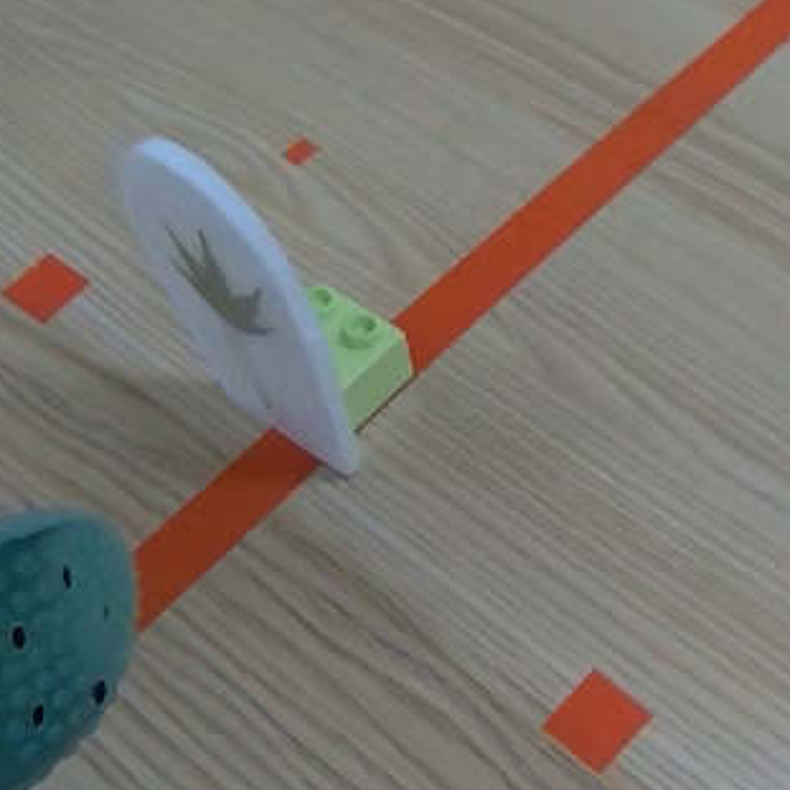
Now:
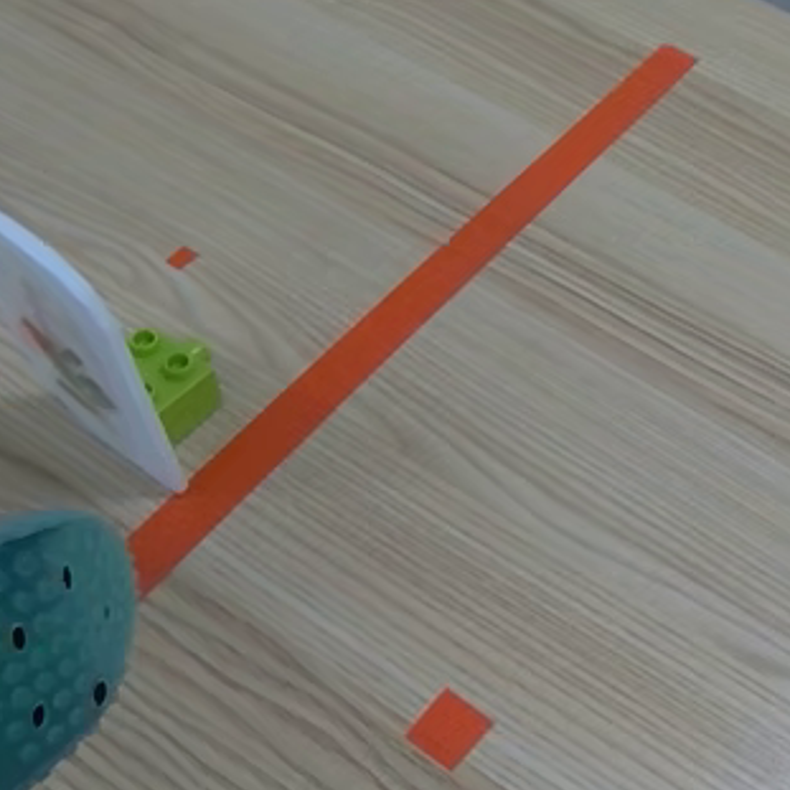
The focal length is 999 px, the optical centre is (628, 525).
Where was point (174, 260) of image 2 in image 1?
[291, 154]
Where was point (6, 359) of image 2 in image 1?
[105, 264]
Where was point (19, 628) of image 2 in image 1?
on the gripper
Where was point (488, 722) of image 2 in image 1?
[646, 715]
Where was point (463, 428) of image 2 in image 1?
[620, 354]
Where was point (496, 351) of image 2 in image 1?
[661, 266]
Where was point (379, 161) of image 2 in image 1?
[527, 46]
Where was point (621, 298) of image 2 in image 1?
out of view
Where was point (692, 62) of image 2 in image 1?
out of view
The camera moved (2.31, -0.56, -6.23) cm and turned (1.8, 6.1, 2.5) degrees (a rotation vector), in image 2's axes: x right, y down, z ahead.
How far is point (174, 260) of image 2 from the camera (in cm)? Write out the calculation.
Match in image 1: (291, 154)
Lens distortion: small
With the camera's turn undone = (291, 154) rotated by (-1.8, -6.1, -2.5) degrees = (156, 192)
Parallax in y = 192 - 260 = -68 px
Pixels from centre = 192 - 525 = -333 px
Depth = (focal length × move down - pixels from centre × move ahead) / parallax = (999 × (-0.56) - (-333) × (-6.23)) / (-68) = (-559.44 - 2074.59) / (-68) = -2634.03 / (-68) = 38.7 cm
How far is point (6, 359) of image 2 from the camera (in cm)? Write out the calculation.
Match in image 1: (105, 264)
Lens distortion: too large to triangulate
Depth by eye ≈ 35.2 cm
